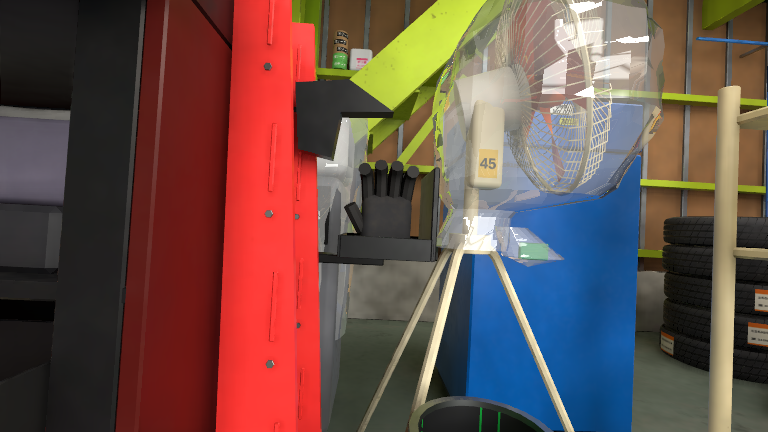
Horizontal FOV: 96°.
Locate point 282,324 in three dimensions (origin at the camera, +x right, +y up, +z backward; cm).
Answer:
(-11.6, -12.4, -39.6)

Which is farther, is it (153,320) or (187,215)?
(187,215)

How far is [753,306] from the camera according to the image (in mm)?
1612

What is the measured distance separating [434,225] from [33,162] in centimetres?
56.4

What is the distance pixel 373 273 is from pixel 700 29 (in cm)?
293.9

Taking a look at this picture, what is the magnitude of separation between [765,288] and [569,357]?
129.8 centimetres

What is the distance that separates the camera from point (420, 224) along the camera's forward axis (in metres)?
0.665

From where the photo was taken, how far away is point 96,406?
0.885 ft

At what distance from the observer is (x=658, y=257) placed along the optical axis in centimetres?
232.3

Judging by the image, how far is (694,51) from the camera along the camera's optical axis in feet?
8.215

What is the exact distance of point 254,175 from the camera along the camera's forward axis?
15.69 inches

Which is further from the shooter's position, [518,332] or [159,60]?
[518,332]

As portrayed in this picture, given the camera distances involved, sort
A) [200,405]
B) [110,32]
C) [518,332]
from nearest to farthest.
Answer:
[110,32], [200,405], [518,332]

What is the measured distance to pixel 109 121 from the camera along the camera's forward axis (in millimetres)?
275

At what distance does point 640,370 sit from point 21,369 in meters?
2.184

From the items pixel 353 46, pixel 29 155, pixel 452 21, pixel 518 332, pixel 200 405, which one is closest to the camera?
pixel 200 405

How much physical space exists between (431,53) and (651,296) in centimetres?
224.0

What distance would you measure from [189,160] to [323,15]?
8.137 feet

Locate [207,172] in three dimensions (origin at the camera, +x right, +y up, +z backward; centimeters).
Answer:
(-18.5, 4.6, -36.4)

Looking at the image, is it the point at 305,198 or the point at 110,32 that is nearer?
the point at 110,32

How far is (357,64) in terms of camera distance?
2.305m

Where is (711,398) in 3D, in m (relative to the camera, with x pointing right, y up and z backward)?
(0.713, -0.398, -0.754)

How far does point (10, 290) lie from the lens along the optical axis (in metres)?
0.270
